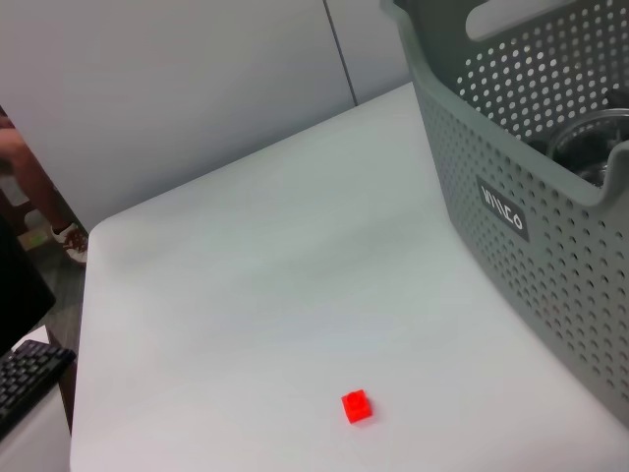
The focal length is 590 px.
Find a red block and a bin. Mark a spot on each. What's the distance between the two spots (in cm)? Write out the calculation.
Red block: at (357, 405), depth: about 38.9 cm
Bin: at (531, 196), depth: about 29.9 cm
Difference across the image: about 15.3 cm
Depth difference = 38.9 - 29.9 = 9.0 cm
Distance = sqrt(difference across the image^2 + depth difference^2) = sqrt(15.3^2 + 9.0^2) = 17.8 cm
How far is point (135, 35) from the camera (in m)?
0.677
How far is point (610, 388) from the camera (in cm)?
30.9
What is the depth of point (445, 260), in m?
0.480
